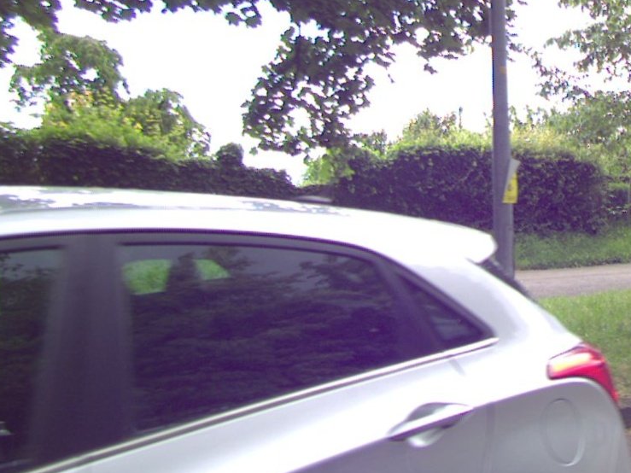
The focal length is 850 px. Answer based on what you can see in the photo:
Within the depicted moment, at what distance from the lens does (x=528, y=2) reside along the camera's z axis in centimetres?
744

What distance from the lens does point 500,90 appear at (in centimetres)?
553

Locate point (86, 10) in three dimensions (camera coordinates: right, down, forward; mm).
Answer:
(-1636, -1593, 6467)

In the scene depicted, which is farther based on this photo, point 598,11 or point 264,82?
point 598,11

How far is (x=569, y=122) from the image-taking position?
11.3 meters

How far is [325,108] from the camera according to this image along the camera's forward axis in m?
8.48

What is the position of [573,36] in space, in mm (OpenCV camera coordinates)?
(3361, -2517, 10600)

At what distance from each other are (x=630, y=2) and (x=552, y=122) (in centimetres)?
202

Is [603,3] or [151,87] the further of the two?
[151,87]

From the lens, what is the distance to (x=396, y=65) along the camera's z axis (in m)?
6.45

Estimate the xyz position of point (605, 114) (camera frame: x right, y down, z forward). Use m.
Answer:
(3.57, -1.43, 9.99)

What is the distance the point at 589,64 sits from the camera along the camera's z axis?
890 centimetres

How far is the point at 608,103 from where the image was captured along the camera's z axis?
10.5 metres

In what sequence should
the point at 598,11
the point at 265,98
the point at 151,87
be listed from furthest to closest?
the point at 151,87, the point at 598,11, the point at 265,98

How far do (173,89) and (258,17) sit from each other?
616 inches

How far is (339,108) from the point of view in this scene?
8.24 metres

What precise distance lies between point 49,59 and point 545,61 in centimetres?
1691

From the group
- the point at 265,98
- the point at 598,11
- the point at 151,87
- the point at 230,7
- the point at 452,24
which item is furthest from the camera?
the point at 151,87

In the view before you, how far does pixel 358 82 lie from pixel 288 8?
58.5 inches

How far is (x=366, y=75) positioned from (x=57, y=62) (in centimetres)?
1746

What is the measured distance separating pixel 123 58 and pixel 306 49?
17441 mm

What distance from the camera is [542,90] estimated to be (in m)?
10.7

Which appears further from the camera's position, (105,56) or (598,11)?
(105,56)
